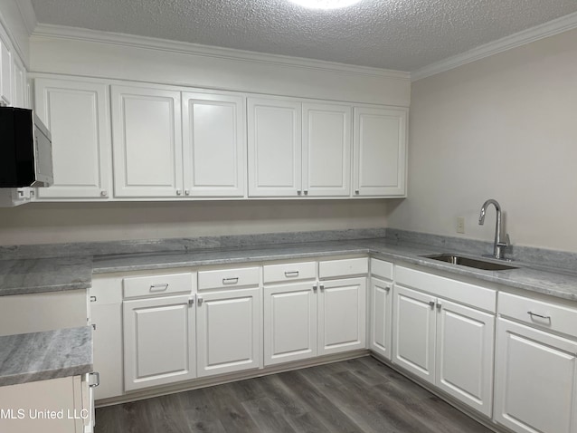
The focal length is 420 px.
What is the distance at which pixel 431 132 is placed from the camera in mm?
3365

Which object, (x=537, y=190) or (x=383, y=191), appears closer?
(x=537, y=190)

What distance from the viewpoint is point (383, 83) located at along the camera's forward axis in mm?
3453

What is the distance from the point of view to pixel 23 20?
2203mm

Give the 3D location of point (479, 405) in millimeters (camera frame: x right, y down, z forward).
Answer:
(1050, 1035, 2330)

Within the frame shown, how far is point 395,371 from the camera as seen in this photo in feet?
9.98

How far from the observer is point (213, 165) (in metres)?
2.92

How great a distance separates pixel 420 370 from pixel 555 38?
7.04 ft

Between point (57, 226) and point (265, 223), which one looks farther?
point (265, 223)

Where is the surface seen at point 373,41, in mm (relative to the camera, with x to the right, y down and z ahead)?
(550, -1127, 2732)

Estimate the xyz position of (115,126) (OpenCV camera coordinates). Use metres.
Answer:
(-1.09, -0.56, 2.66)

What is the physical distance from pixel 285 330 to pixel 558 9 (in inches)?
97.9

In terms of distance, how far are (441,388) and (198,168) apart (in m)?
2.09

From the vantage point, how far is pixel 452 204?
125 inches

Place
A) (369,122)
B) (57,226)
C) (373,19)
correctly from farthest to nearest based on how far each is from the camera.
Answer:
1. (369,122)
2. (57,226)
3. (373,19)

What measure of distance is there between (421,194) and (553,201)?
3.64 ft

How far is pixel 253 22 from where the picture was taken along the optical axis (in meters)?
2.41

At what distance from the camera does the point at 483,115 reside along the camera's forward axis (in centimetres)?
291

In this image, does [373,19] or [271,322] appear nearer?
[373,19]

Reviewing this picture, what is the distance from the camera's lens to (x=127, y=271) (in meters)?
2.53

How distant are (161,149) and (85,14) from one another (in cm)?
85

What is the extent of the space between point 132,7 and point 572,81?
2.43m

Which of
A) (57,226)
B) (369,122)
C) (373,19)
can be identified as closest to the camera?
(373,19)
